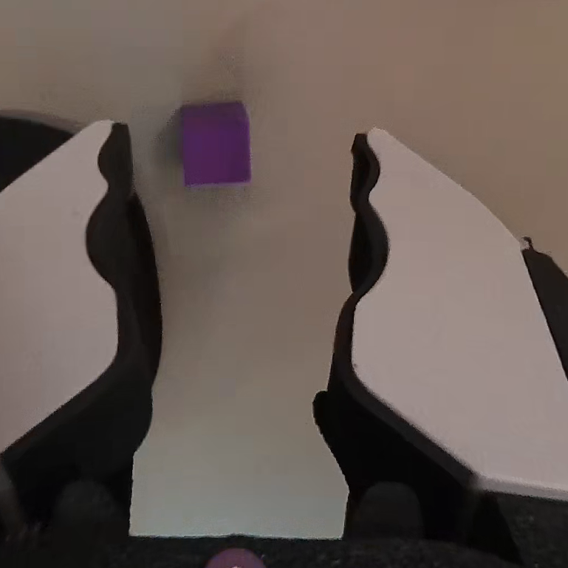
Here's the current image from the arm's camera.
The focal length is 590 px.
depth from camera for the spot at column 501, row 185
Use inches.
It's 8.4 in away.
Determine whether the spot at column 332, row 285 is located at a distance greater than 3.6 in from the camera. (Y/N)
Y
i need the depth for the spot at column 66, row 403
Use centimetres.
The spot at column 66, row 403 sits about 7.0 cm away.
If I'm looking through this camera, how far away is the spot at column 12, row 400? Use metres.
About 0.070 m from the camera.
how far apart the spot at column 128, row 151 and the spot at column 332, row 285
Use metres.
Best guess: 0.091 m.
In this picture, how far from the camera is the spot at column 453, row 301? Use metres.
The spot at column 453, row 301 sits about 0.086 m away.
